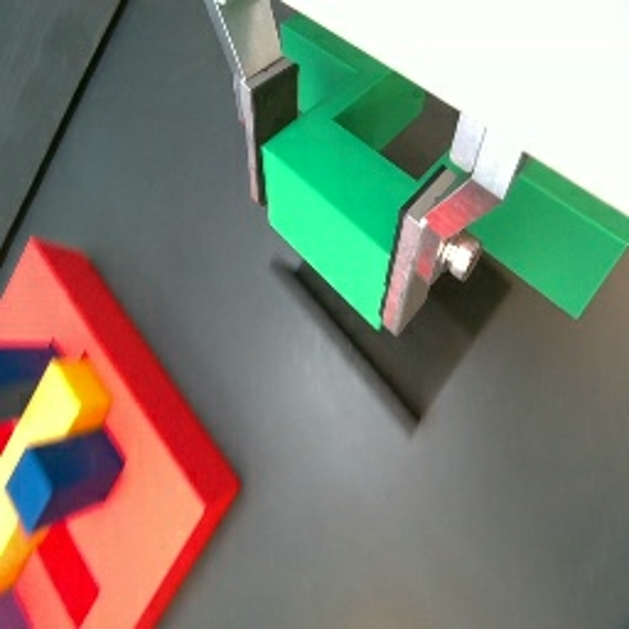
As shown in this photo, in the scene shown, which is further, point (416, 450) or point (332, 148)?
point (416, 450)

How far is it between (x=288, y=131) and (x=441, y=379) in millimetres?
170

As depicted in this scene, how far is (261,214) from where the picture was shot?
313 millimetres

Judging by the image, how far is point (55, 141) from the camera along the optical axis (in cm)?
39.4

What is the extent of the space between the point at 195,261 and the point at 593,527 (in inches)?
12.43

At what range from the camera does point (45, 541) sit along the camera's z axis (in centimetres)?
31.2

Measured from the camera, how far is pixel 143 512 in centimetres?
27.1

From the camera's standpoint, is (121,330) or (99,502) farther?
(121,330)

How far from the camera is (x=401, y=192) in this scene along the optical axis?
140mm

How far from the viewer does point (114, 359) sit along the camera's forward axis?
11.47 inches

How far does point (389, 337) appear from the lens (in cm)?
26.9

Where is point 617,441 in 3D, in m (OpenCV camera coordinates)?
(0.187, 0.056, 0.229)

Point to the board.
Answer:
[148, 418]

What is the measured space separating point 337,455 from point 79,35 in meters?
0.375

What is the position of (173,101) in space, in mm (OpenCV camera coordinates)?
(-122, -147, 348)

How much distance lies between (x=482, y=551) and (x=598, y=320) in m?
0.131

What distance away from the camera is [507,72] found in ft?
0.210

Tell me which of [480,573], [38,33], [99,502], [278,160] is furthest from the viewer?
[38,33]
